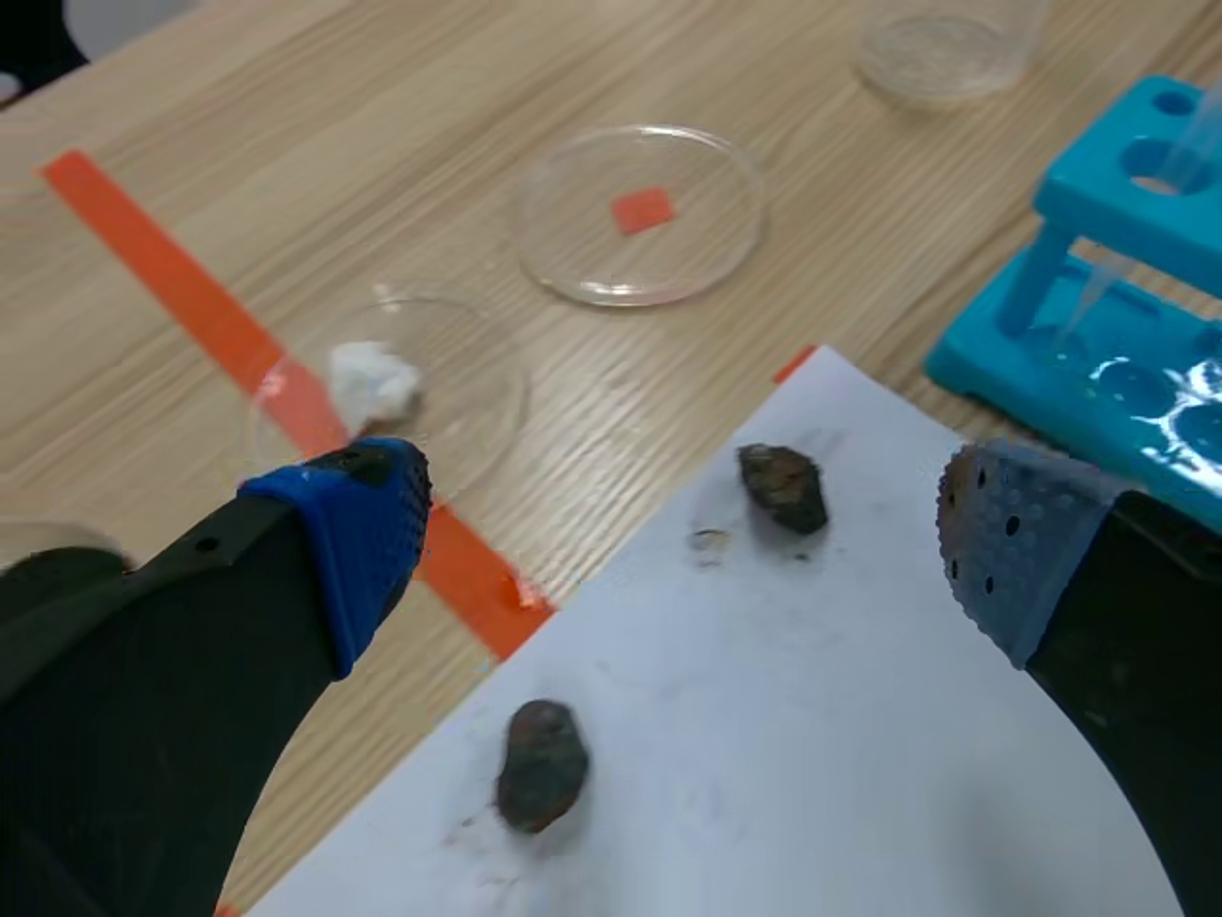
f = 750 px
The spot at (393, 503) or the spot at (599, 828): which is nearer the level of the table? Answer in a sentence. The spot at (599, 828) is lower.
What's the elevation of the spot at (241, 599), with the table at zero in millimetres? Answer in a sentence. Its height is 120 millimeters.
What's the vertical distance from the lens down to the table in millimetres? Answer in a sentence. It's 190 millimeters up.
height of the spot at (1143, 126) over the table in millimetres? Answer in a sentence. Its height is 74 millimeters.
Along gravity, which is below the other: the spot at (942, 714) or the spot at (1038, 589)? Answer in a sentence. The spot at (942, 714) is lower.
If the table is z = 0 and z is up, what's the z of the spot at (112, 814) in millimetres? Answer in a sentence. It's 125 millimeters up.
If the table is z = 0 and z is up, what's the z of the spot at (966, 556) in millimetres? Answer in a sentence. Its height is 85 millimeters.
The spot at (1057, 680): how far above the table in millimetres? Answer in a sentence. Its height is 91 millimeters.
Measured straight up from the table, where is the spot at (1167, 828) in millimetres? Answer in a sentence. Its height is 96 millimeters.
